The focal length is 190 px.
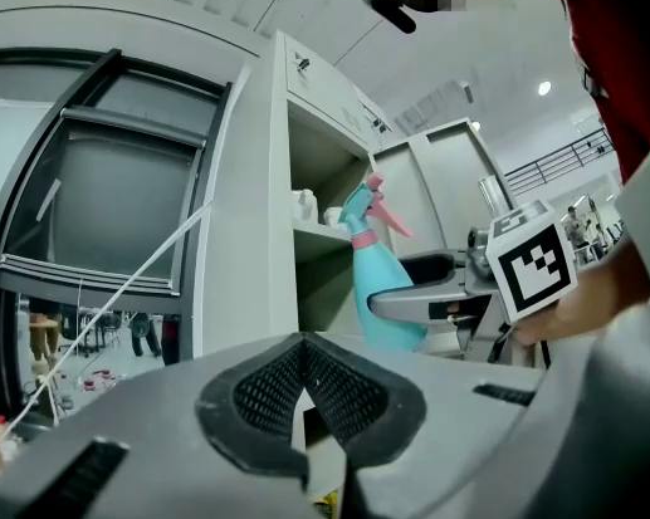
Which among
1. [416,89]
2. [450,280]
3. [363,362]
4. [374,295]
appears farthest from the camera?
[416,89]

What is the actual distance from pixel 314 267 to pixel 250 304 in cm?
38.3

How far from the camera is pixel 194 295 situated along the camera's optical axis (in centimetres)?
63.6

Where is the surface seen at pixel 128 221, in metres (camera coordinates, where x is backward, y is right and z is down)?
(-0.588, -0.892, -0.155)

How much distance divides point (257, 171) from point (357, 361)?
0.249 m

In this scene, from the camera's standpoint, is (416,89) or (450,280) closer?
(450,280)

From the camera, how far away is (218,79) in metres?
0.920

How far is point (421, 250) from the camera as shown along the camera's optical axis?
0.360 m

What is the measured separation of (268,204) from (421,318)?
0.190 m

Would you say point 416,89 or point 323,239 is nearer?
point 323,239

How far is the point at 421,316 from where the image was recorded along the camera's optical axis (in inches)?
6.65

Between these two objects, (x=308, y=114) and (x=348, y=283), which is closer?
(x=308, y=114)

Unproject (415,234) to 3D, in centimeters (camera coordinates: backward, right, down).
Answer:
(-37.2, 18.5, -4.8)

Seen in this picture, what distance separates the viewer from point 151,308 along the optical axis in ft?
1.802

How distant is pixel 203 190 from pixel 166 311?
1.892 feet

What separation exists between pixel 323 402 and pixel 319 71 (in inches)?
28.03

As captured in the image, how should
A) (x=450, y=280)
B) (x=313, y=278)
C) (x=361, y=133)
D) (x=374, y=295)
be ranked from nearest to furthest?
(x=450, y=280), (x=374, y=295), (x=361, y=133), (x=313, y=278)

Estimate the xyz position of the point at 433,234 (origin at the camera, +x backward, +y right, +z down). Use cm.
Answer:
(-35.2, 21.3, -4.6)

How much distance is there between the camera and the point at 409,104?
1.482 metres

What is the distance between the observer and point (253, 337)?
18.5cm

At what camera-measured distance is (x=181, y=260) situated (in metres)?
0.656

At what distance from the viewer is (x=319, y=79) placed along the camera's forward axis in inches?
15.15

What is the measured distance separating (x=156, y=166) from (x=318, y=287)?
1.025 m
